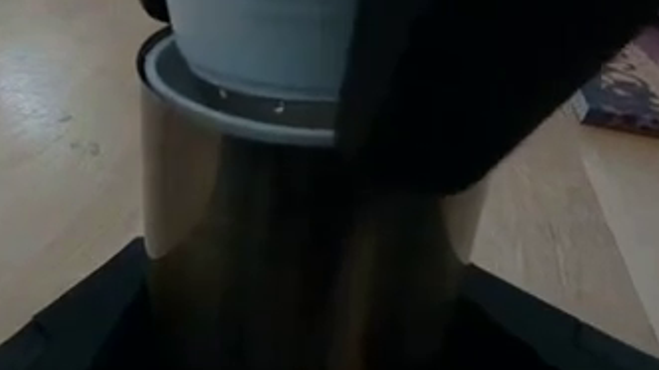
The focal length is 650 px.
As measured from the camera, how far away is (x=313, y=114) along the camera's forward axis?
0.06m

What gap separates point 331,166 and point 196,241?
0.02 meters

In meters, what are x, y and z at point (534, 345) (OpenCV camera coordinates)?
(0.021, 0.017, 0.074)

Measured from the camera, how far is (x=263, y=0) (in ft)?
0.19

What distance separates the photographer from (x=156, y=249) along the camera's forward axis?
77mm

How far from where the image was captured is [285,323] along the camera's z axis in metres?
0.07

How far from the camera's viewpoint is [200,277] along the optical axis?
7.1 centimetres

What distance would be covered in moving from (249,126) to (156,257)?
0.084ft

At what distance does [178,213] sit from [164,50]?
0.02 m

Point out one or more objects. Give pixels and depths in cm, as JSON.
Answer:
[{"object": "brass-coloured socket", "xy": [277, 289], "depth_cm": 6.9}]

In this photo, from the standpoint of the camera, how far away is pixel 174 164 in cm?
6.8

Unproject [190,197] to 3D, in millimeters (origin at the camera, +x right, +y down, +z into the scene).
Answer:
(-15, 1, 68)

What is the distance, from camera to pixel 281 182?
63 millimetres

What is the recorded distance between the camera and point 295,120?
0.06 meters
